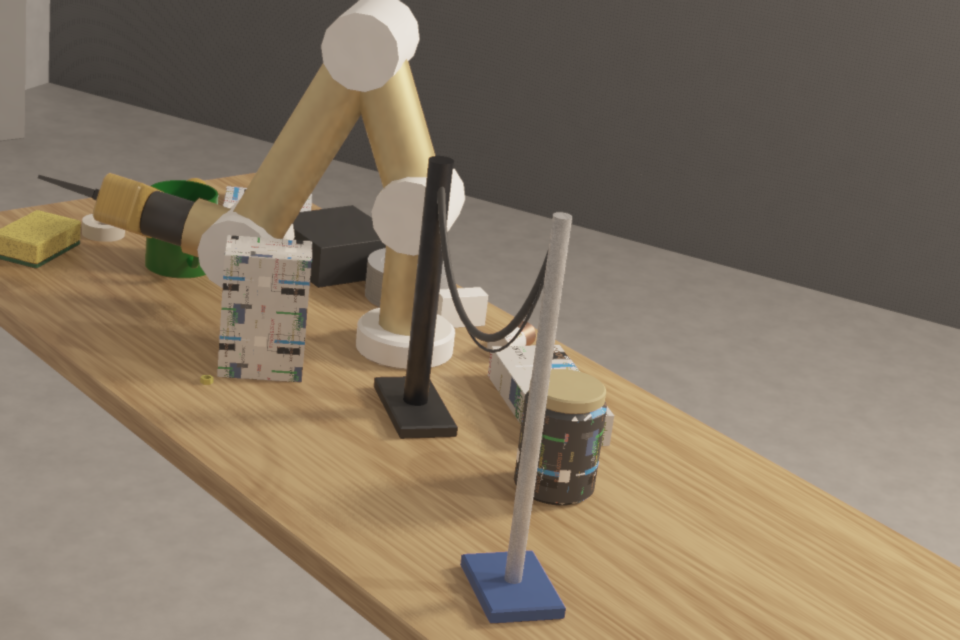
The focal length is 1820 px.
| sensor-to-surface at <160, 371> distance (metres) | 2.08 |
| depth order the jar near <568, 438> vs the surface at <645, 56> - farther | surface at <645, 56> |
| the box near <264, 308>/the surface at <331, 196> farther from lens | surface at <331, 196> |
